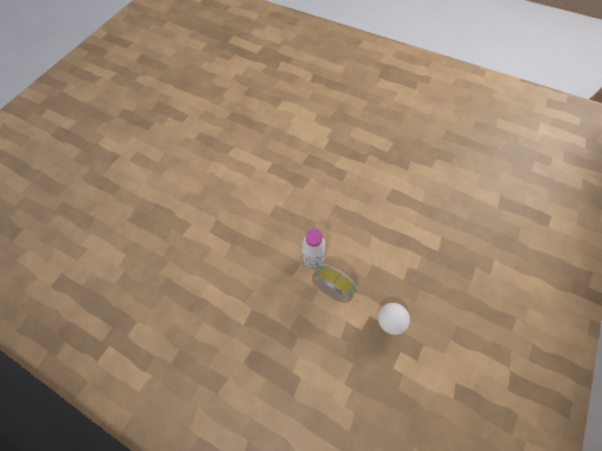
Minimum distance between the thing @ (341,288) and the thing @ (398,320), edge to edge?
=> approximately 55 millimetres
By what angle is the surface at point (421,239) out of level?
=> approximately 0 deg
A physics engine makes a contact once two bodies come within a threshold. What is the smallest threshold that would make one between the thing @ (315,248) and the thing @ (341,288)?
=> approximately 9 millimetres
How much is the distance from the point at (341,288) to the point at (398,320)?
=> approximately 114 millimetres
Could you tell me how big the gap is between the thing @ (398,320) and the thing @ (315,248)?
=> approximately 144 millimetres
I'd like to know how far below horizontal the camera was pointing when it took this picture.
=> approximately 65 deg
